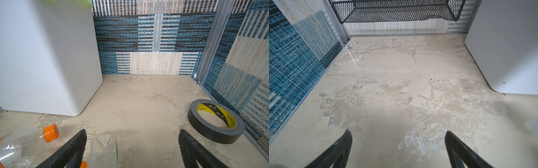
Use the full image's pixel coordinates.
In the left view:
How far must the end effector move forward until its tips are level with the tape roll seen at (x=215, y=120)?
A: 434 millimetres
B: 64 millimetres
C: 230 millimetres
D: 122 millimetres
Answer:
D
